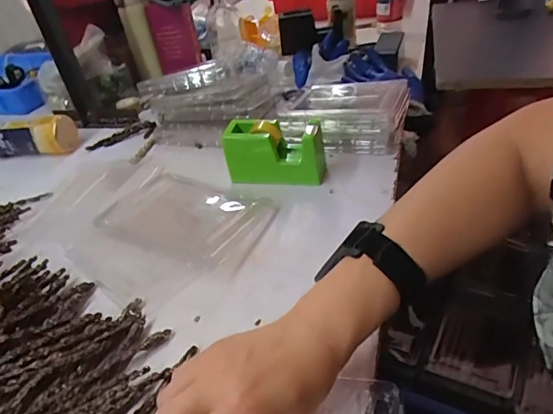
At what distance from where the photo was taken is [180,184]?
611mm

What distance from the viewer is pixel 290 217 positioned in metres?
0.552

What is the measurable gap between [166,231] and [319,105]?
0.318 meters

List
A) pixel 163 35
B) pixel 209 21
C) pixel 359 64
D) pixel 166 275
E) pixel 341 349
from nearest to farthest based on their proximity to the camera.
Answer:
pixel 341 349, pixel 166 275, pixel 359 64, pixel 163 35, pixel 209 21

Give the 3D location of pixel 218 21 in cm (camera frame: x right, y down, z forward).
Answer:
(-13.7, -44.0, 106.6)

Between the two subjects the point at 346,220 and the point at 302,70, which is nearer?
the point at 346,220

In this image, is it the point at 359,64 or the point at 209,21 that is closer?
the point at 359,64

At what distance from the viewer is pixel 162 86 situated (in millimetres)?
826

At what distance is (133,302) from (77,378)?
94mm

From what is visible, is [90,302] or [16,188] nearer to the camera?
[90,302]

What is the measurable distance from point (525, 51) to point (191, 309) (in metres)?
1.039

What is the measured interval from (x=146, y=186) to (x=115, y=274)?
14.5 centimetres

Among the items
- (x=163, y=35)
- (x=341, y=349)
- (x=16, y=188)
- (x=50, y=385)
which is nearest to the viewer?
(x=341, y=349)

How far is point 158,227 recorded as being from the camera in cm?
53.6

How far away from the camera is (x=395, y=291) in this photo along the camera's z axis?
0.318 metres

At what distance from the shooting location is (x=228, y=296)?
0.457 meters

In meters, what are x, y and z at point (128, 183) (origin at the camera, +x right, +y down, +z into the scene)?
(-0.228, -0.036, 0.689)

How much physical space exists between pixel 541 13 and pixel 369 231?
1047mm

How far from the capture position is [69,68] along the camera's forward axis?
2.640ft

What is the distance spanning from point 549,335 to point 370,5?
3.464 feet

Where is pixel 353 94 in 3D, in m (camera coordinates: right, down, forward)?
(0.122, -0.180, 0.714)

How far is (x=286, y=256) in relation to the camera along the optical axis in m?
0.496

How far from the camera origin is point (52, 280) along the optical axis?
49.4 cm
